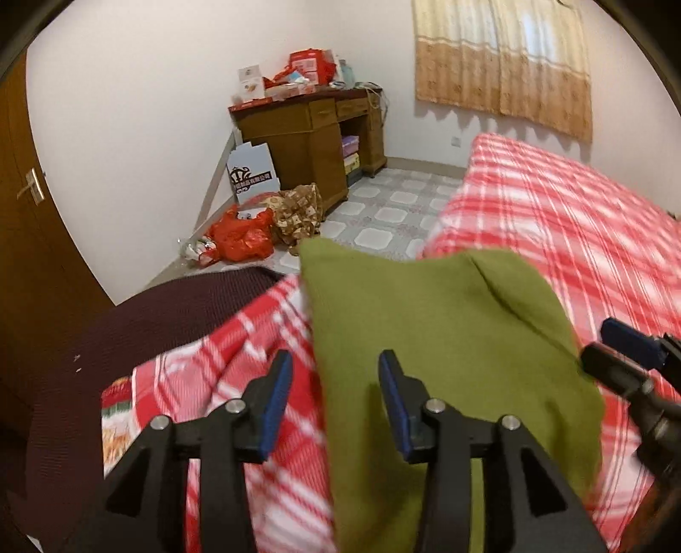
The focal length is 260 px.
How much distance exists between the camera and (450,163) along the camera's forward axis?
6.038 ft

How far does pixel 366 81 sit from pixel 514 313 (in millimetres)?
2322

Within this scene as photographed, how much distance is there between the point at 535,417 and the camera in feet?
0.37

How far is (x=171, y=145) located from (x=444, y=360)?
1448 millimetres

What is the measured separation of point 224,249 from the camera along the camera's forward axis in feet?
4.26

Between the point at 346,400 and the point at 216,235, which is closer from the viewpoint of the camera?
the point at 346,400

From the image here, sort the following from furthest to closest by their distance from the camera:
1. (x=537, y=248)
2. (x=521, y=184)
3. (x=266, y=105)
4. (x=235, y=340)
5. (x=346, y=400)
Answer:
(x=266, y=105) → (x=521, y=184) → (x=537, y=248) → (x=235, y=340) → (x=346, y=400)

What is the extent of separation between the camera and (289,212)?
132.7 cm

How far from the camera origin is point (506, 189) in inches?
16.15

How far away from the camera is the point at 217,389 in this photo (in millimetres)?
175

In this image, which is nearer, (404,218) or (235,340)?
(235,340)

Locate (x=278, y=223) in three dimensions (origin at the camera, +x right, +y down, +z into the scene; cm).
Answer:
(-27.7, -34.3, 127.4)

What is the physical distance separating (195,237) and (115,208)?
52.2 cm

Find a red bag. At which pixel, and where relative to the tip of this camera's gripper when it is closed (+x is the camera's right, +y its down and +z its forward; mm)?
[243,234], offset (-476, -331, 1168)

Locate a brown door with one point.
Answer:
[30,213]

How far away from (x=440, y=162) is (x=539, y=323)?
2188 mm

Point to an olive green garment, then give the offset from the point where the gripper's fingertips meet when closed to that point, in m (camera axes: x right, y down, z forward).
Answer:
(443, 340), offset (0.074, -0.001, 0.033)

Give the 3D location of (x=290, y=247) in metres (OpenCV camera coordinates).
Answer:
(-0.225, -0.229, 1.354)

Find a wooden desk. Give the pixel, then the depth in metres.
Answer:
(311, 136), 1.194 metres

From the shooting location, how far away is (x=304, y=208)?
4.439 ft

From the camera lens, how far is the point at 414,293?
19.6 centimetres

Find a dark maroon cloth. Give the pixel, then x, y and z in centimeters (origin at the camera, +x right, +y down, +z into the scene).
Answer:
(128, 332), at (-26.4, 5.4, 25.6)
